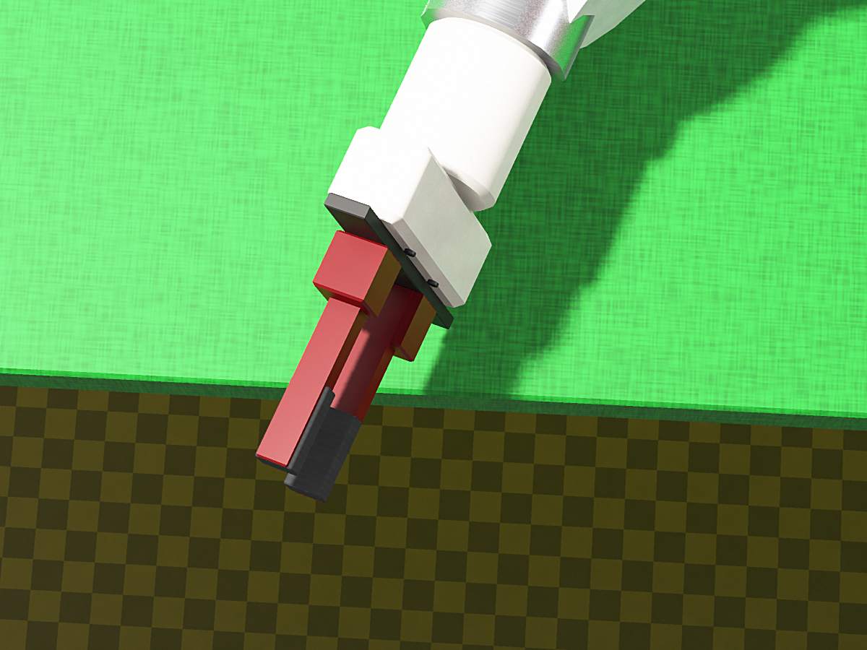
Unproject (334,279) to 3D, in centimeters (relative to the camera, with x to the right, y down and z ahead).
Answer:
(-3.9, -1.8, 117.1)

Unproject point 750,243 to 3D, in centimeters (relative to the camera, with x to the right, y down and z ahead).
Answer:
(13.8, -3.5, 130.1)

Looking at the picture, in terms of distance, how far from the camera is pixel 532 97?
1211 millimetres

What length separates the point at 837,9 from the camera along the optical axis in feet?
4.351

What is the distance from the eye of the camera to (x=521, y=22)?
120.0 cm

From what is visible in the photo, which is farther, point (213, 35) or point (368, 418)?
point (368, 418)

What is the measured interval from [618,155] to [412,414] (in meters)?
0.941

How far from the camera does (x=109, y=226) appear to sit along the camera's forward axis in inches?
51.45

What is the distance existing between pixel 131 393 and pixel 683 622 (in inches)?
17.48

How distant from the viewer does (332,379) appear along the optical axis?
117.4 centimetres

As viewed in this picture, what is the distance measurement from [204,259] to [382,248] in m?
0.155

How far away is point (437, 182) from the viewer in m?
1.179

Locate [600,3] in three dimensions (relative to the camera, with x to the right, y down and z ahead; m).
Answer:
(0.068, -0.132, 1.224)

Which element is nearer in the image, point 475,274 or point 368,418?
point 475,274

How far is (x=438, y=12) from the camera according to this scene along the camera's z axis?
1.217m

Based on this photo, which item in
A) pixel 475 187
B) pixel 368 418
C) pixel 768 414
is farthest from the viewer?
pixel 368 418

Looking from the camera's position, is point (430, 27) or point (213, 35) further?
point (213, 35)

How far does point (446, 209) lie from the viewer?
3.921ft

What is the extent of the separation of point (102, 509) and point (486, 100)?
42.68 inches

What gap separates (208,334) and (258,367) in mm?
26

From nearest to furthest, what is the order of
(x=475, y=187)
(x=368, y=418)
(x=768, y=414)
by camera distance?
(x=475, y=187) → (x=768, y=414) → (x=368, y=418)

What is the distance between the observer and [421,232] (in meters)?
1.181

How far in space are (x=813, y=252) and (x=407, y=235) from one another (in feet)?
0.709
